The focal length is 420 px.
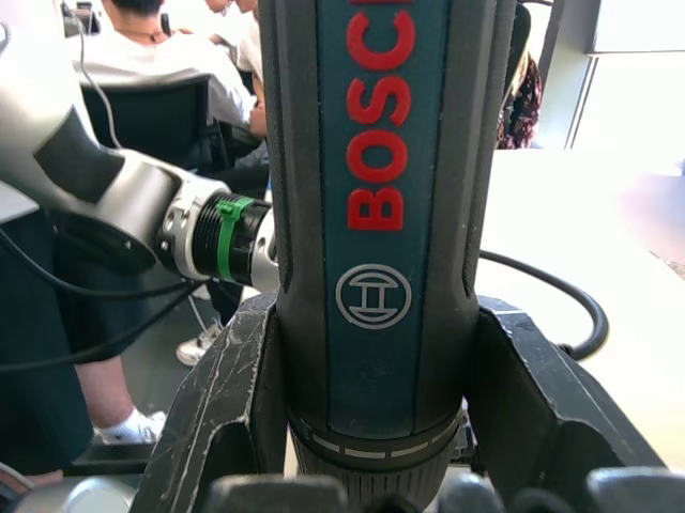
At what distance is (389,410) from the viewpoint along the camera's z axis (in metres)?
0.077

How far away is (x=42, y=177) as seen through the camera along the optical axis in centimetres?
23.7

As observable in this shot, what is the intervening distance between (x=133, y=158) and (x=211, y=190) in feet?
0.177

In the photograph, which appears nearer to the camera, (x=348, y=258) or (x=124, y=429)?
(x=348, y=258)

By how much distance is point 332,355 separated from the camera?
0.239 feet

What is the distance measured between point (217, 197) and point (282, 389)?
0.213 metres

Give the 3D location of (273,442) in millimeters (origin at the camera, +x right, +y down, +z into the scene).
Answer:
(-12, 30, 67)

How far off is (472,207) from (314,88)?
0.096ft

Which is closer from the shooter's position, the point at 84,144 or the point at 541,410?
the point at 541,410

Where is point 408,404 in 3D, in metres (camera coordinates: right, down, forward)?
(0.011, 0.028, 0.076)

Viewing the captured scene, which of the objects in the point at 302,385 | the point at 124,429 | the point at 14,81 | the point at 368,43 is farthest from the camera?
the point at 124,429

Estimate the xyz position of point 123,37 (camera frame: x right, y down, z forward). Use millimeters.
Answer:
(-529, -513, 987)

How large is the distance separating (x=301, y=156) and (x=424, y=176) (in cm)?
1.8

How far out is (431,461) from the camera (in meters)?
0.085

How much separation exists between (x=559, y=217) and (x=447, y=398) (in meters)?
0.455

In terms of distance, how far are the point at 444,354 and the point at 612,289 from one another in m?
0.343

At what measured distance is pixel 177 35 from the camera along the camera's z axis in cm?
106.2

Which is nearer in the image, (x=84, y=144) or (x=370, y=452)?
(x=370, y=452)

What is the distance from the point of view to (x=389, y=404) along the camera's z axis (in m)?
0.076

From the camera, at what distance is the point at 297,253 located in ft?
0.222

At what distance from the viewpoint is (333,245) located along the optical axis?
0.065 metres

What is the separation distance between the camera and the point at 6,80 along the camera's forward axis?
8.45 inches

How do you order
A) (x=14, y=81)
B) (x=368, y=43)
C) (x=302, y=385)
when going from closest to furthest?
(x=368, y=43) < (x=302, y=385) < (x=14, y=81)
